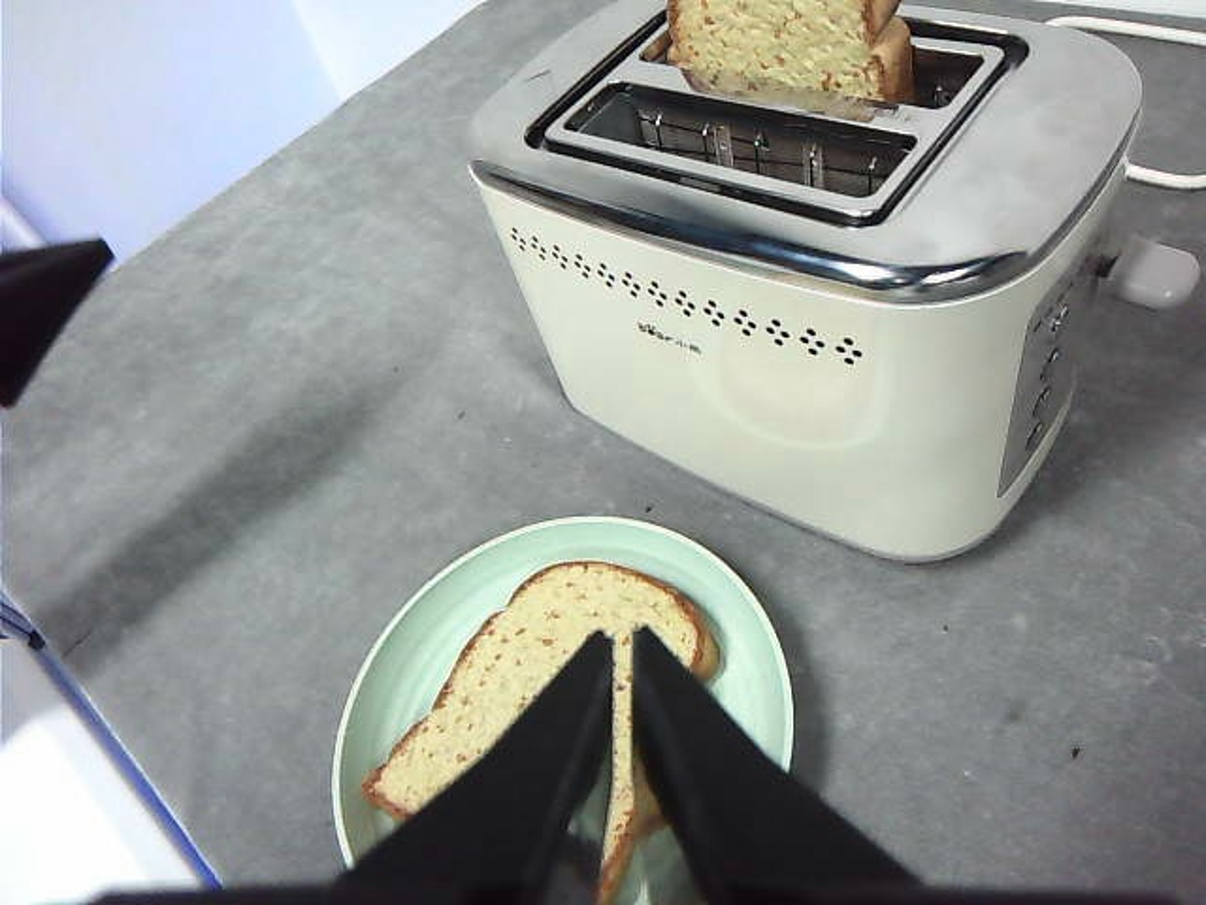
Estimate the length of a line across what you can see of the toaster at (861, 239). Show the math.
Actual size ≈ 26.0 cm
Edge pixels: (522, 69), (1075, 346)
Apparent size = √((1075 - 522)² + (346 - 69)²) = 618 px
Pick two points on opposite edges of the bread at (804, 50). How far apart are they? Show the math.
Actual size ≈ 10.2 cm
Edge pixels: (669, 50), (911, 50)
Apparent size = 911 - 669 = 242 px
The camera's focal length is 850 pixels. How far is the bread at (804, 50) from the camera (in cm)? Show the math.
Depth = focal length · actual size / apparent size = 850 · 10.2 / 242 = 35.8 cm
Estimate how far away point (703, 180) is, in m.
0.309
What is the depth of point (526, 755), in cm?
8.5
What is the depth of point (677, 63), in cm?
37.3
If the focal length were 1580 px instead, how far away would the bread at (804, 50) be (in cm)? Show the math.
Depth = focal length · actual size / apparent size = 1580 · 10.2 / 242 = 66.6 cm
